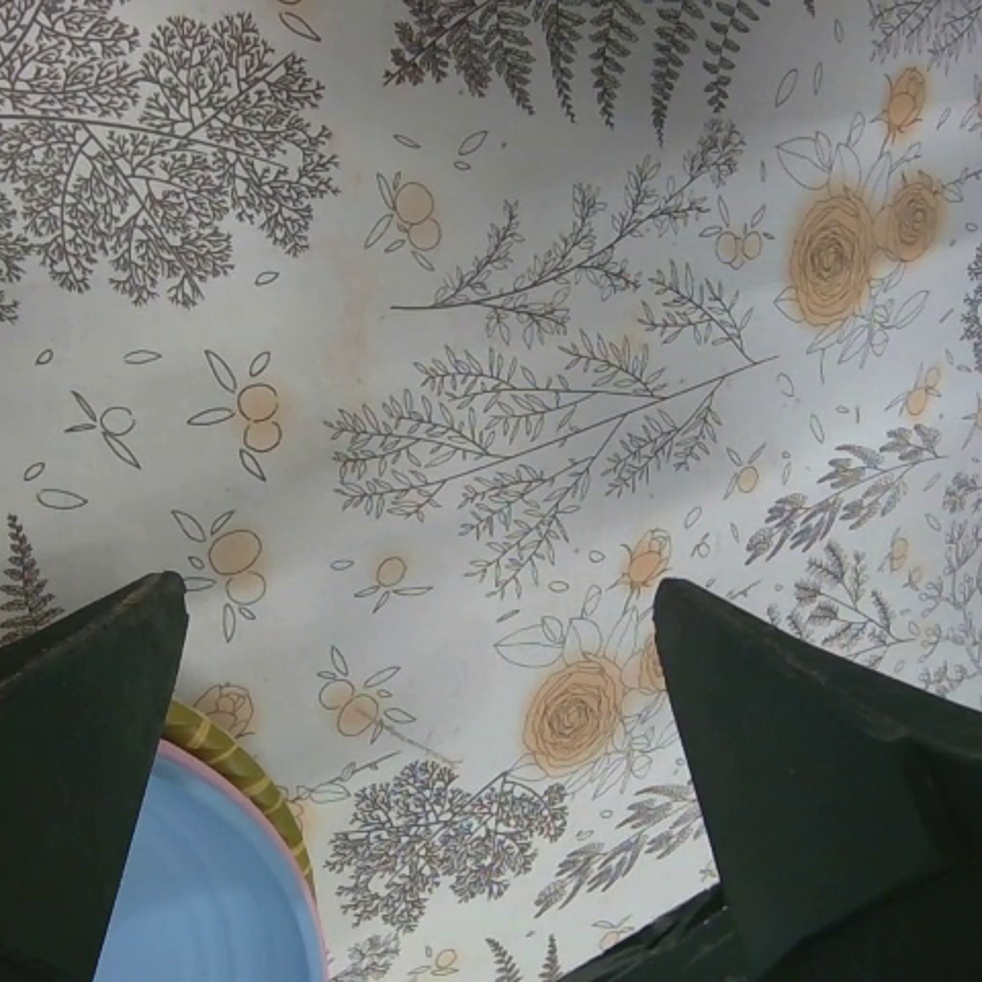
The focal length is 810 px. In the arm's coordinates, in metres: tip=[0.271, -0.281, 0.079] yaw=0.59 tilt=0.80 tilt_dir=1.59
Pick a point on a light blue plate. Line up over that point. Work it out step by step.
Light blue plate: at (211, 909)
Spot straight below the gripper: (305, 522)
Error right in the image: about -0.034 m
Error up in the image: about -0.083 m
Image right, in the arm's axes = (cos(yaw), sin(yaw)) = (cos(0.59), sin(0.59)) = (0.831, 0.556)
Image up, in the arm's axes = (-sin(yaw), cos(yaw)) = (-0.556, 0.831)
Move = error right * image right + error up * image up = -0.034 * (0.831, 0.556) + (-0.083) * (-0.556, 0.831) = (0.018, -0.088) m
New position = tip + move = (0.271, -0.281) + (0.018, -0.088) = (0.289, -0.369) m
Length of the move = sqrt(0.018^2 + (-0.088)^2) = 0.090 m
Lined up already (within 0.02 m)? 0.090 >= 0.02, so no
